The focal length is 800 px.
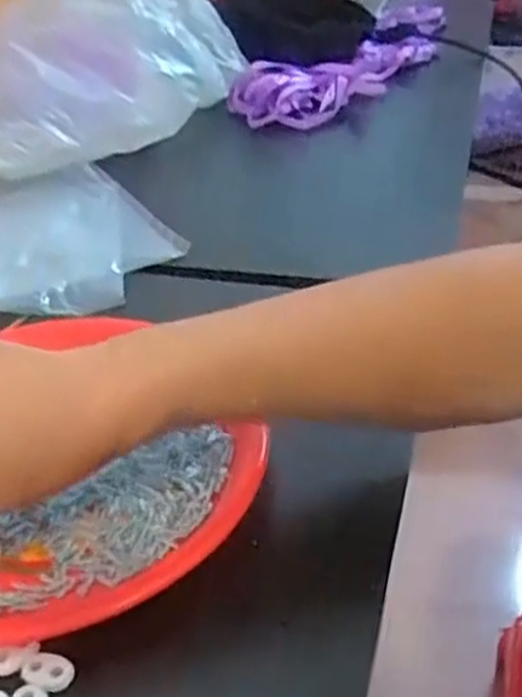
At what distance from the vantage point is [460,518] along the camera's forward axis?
1328 millimetres

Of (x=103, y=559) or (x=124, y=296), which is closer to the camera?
(x=103, y=559)

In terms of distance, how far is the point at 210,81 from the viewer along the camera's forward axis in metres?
0.821

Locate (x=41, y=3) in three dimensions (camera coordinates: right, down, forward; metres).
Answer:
(-0.195, -0.308, 0.768)

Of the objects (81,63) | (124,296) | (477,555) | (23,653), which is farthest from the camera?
(477,555)

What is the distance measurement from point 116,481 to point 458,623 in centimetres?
112.6

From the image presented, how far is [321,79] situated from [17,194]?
0.361m

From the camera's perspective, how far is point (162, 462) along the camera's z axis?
0.437 metres

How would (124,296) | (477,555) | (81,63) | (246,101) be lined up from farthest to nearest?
(477,555) > (246,101) > (81,63) > (124,296)

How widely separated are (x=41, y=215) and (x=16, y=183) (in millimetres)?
42

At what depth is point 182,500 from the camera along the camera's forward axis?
0.415 m

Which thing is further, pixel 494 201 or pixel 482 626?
pixel 494 201

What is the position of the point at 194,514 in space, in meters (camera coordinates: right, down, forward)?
(-0.033, 0.084, 0.404)

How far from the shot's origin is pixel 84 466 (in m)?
0.337

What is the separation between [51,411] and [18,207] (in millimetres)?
380

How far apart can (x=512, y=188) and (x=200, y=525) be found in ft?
6.705

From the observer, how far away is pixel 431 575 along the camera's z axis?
136.6 cm

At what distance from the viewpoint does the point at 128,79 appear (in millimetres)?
753

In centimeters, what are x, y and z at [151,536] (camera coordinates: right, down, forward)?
(-5.3, 9.3, 39.6)

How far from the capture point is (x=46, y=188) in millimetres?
700

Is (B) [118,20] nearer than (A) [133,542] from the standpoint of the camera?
No

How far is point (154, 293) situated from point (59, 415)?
0.266 m

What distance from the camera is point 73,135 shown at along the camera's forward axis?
72.7 cm
